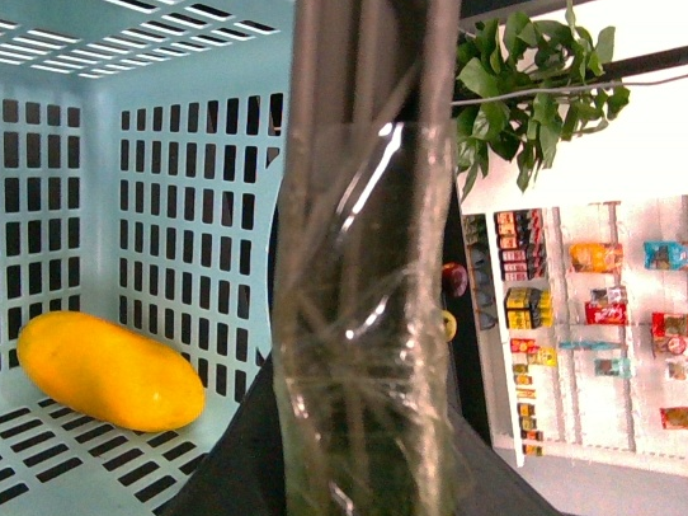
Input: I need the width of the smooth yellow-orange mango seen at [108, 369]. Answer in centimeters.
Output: ~5.5 cm
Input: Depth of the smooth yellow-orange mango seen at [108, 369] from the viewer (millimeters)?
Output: ~300 mm
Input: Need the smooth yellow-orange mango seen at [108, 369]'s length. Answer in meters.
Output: ~0.124 m
